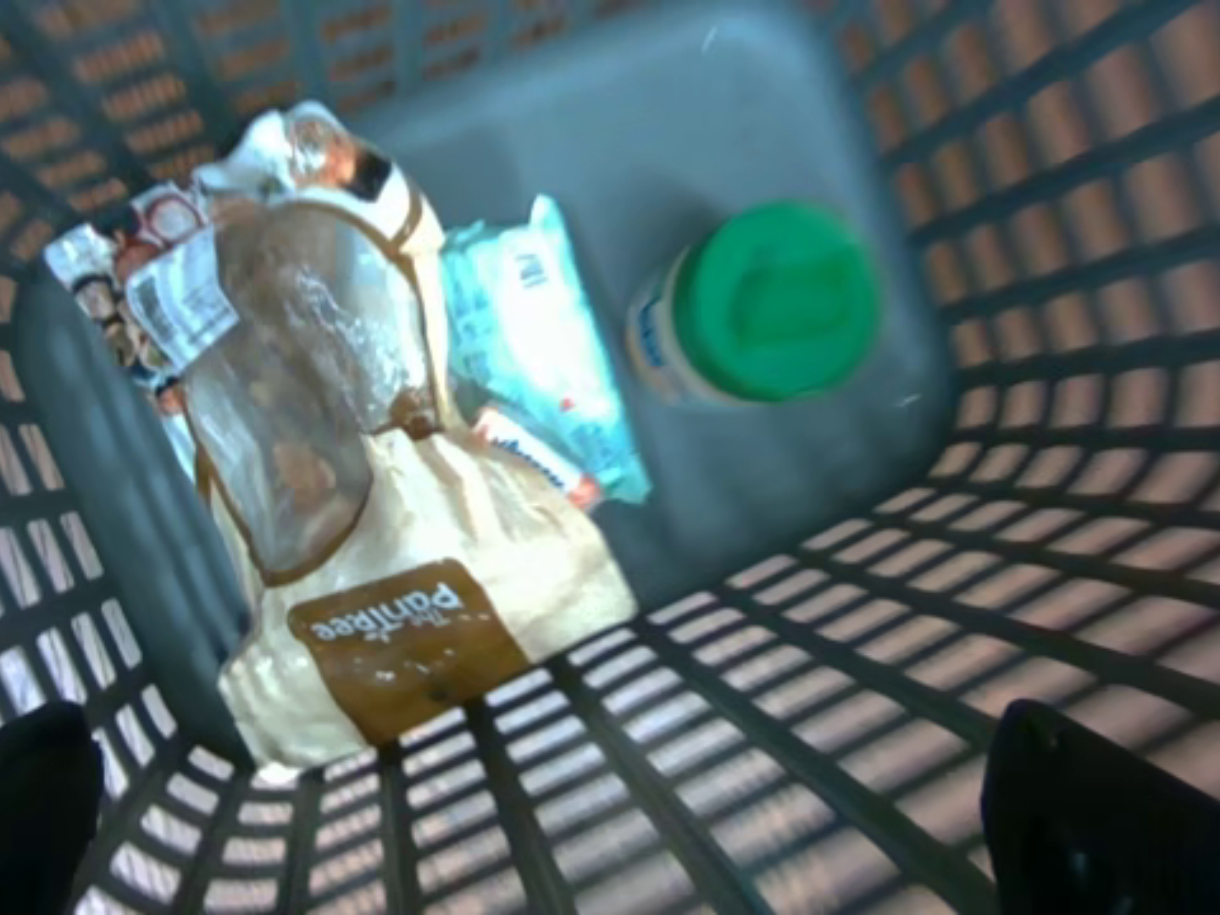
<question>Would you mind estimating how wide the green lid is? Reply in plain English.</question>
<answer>Just about 0.069m.</answer>
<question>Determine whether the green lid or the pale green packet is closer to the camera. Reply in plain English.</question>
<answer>The green lid is in front.</answer>
